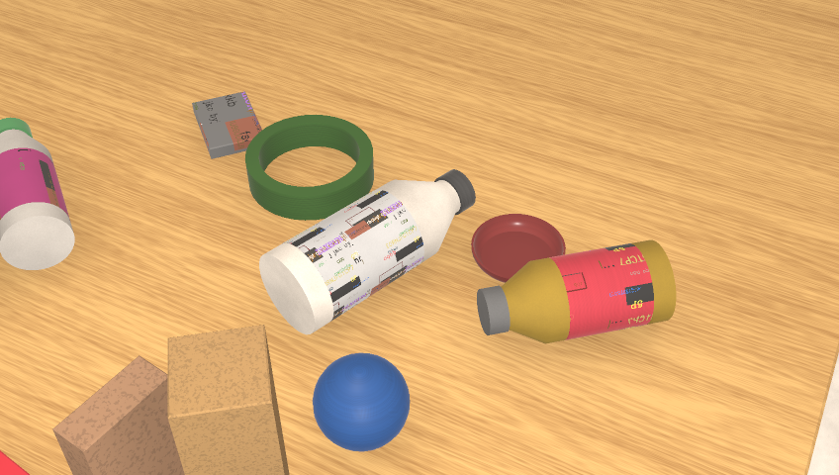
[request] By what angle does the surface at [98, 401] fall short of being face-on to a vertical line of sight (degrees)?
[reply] 0
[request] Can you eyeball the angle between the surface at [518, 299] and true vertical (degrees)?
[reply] 50
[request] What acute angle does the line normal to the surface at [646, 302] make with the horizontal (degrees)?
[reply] 23
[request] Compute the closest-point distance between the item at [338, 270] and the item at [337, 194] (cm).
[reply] 3
